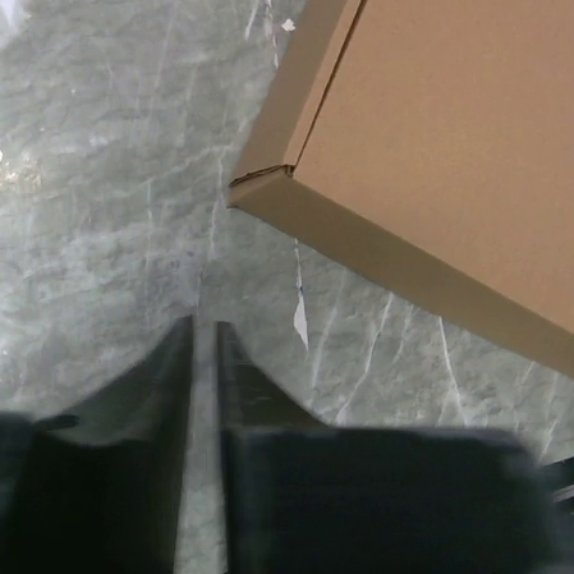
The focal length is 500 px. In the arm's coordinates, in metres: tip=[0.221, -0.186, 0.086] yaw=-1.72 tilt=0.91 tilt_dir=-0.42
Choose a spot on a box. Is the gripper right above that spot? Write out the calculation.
Box: at (444, 138)
Going straight down, the gripper lands at: (154, 307)
Offset right in the picture ≈ 0.096 m
Offset up in the picture ≈ 0.068 m
Picture right, in the arm's axes = (cos(yaw), sin(yaw)) = (cos(-1.72), sin(-1.72)) = (-0.149, -0.989)
Picture up, in the arm's axes = (-sin(yaw), cos(yaw)) = (0.989, -0.149)
Move = offset right × picture right + offset up × picture up = 0.096 × (-0.149, -0.989) + 0.068 × (0.989, -0.149) = (0.053, -0.105) m
Target = tip + move = (0.221, -0.186) + (0.053, -0.105) = (0.274, -0.291) m
Distance to move = √(0.053² + (-0.105)²) = 0.118 m
Lined up (within 0.02 m)? 0.118 ≥ 0.02, so no
